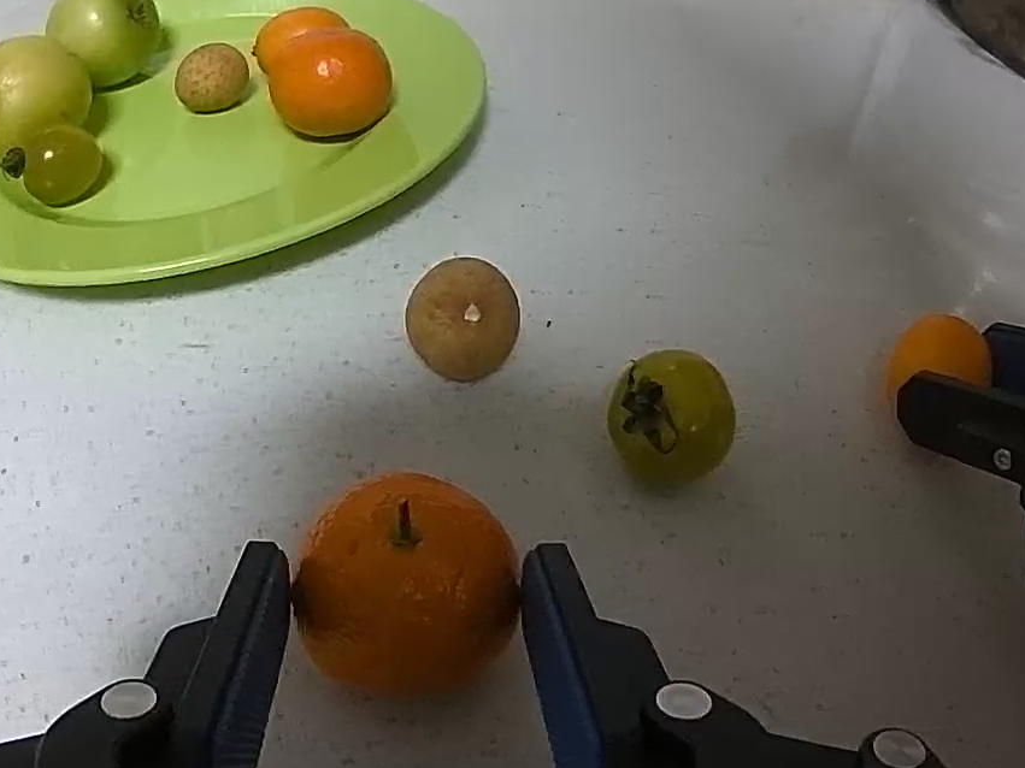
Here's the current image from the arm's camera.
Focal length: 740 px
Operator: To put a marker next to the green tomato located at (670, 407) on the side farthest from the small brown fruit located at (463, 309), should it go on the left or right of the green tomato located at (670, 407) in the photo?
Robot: right
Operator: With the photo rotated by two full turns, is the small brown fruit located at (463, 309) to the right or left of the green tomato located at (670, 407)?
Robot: left
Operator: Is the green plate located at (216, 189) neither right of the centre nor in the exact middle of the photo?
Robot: yes
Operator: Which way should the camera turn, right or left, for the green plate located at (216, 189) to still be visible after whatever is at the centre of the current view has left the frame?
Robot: left
